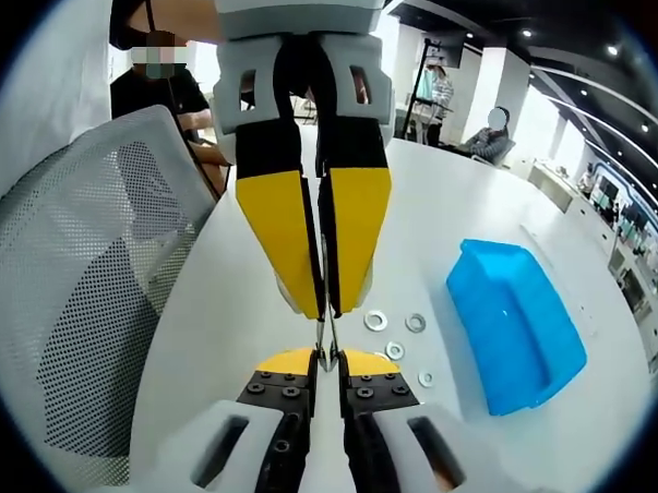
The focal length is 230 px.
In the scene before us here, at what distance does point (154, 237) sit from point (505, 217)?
586 mm

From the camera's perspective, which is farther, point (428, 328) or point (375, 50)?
point (428, 328)

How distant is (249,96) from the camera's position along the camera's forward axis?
2.87 inches

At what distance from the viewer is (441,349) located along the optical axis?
162 mm

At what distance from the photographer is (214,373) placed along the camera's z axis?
127mm

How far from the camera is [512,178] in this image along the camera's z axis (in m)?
0.688

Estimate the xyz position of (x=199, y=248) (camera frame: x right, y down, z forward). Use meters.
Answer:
(-0.135, 0.002, 0.213)

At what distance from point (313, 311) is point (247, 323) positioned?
115 mm

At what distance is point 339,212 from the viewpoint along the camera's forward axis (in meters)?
0.069

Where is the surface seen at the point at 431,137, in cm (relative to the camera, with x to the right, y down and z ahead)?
(105.2, -111.5, 201.4)

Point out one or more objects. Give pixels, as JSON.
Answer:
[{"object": "container", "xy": [514, 323]}]

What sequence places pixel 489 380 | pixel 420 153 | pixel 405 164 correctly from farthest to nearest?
pixel 420 153, pixel 405 164, pixel 489 380

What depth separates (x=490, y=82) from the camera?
246.7 cm

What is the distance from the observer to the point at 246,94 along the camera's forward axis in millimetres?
73

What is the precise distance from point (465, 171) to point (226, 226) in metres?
0.630

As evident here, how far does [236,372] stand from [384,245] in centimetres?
19.6

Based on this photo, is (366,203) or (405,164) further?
(405,164)

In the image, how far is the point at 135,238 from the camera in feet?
0.528
